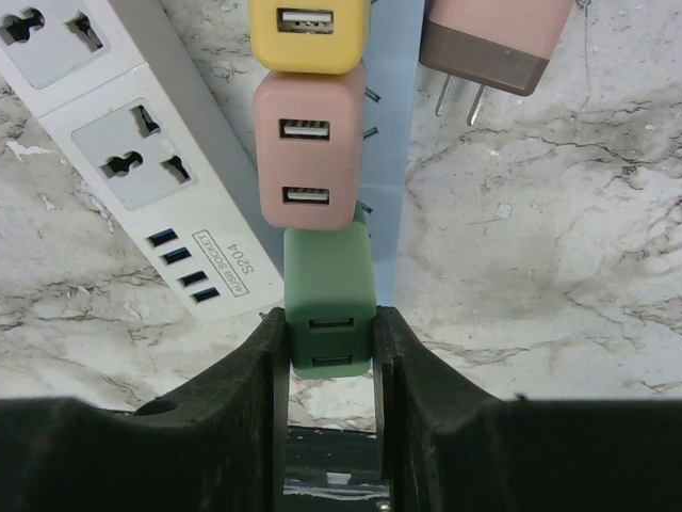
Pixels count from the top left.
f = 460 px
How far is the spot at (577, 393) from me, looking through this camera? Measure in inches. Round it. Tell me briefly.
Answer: The spot at (577, 393) sits about 10 inches away.
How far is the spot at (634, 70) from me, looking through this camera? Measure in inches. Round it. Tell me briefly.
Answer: The spot at (634, 70) sits about 7 inches away.
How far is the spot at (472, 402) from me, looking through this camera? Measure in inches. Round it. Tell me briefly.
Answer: The spot at (472, 402) sits about 3 inches away.
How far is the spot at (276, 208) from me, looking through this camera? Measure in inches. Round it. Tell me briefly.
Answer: The spot at (276, 208) sits about 5 inches away.
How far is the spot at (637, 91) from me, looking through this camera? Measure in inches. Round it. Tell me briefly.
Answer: The spot at (637, 91) sits about 7 inches away.
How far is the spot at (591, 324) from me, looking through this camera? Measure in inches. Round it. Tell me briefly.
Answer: The spot at (591, 324) sits about 9 inches away.
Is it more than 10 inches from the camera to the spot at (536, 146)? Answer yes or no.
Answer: No
